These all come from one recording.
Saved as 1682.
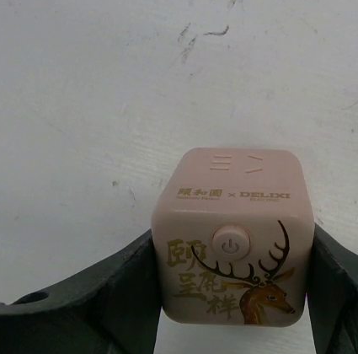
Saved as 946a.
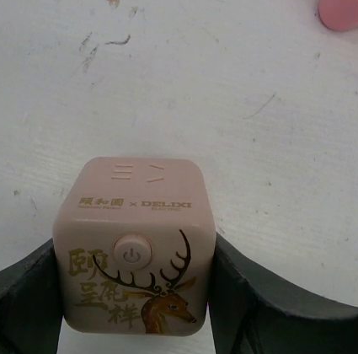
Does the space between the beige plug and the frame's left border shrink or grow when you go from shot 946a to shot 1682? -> grow
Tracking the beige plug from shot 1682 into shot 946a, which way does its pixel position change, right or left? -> left
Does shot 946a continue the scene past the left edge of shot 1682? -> no
